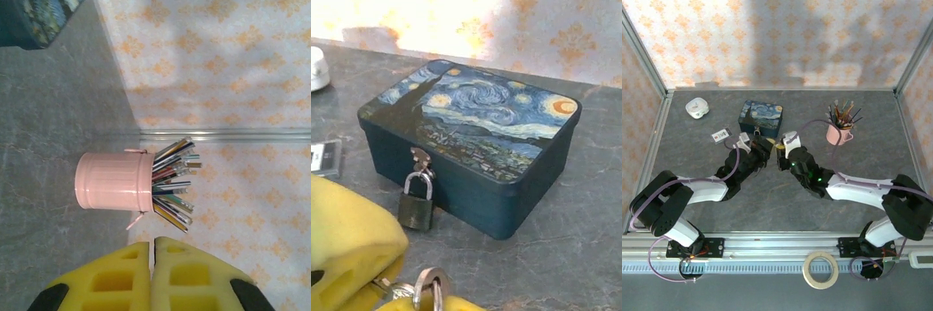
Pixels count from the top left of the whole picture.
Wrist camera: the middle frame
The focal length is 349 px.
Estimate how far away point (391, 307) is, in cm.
8.4
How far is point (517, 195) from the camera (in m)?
0.263
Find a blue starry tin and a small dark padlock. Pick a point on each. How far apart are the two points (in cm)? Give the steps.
Blue starry tin: at (475, 144), depth ≈ 28.0 cm
Small dark padlock: at (417, 208), depth ≈ 30.6 cm
Gap across the image ≈ 7.1 cm
Depth gap = 30.6 - 28.0 = 2.6 cm
Straight-line distance = √(gap across the image² + depth gap²) = √(7.1² + 2.6²) = 7.6 cm
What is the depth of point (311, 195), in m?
0.091
